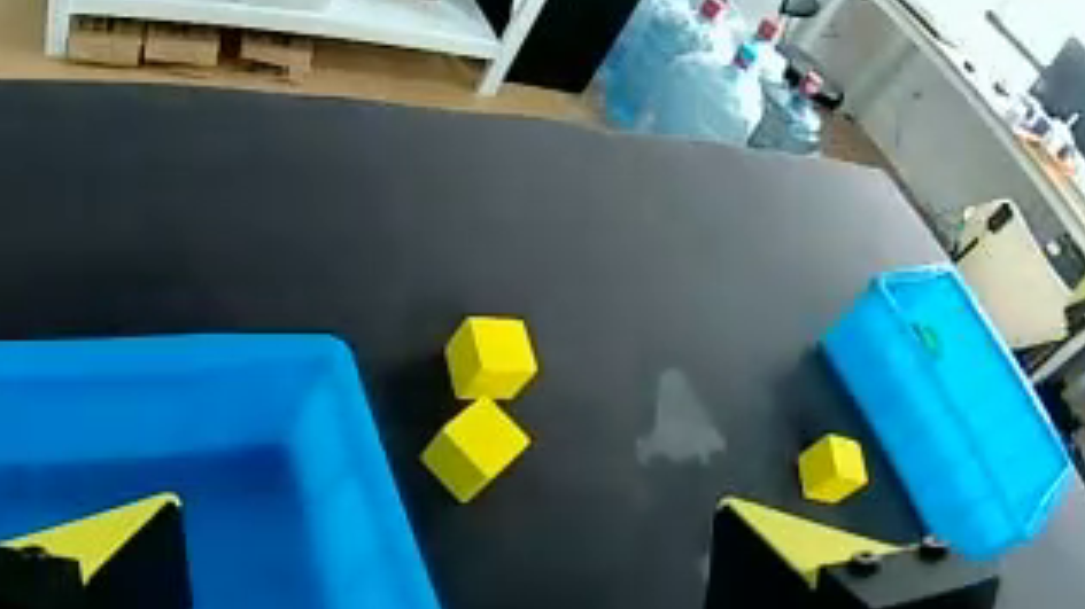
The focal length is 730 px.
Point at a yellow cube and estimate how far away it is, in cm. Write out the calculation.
Location: (477, 438)
Edges: (440, 481), (509, 413)
Span in the image = sqrt((509 - 440)^2 + (481 - 413)^2) = 97 px
Real span: about 4.2 cm
Distance from the camera = focal length * real span / span in the image = 730 * 4.2 / 97 = 31.6 cm
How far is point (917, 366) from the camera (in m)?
0.420
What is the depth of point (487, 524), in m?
0.304
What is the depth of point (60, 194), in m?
0.327
